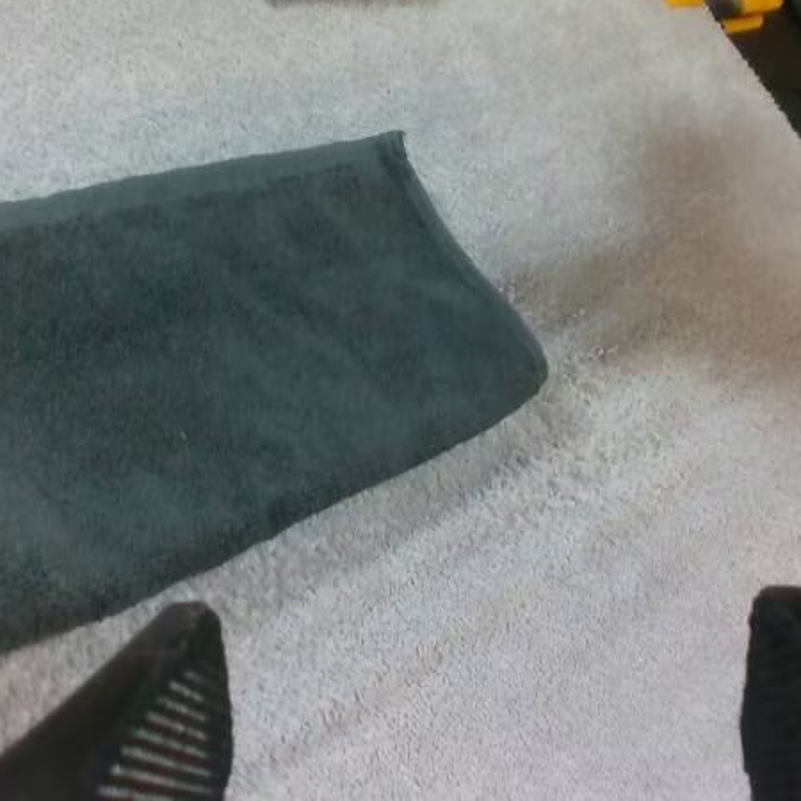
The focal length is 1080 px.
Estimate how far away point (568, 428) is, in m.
0.46
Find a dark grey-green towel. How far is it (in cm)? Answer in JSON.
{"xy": [116, 381], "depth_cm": 36.2}
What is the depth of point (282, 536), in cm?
36.9
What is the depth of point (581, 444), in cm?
45.7
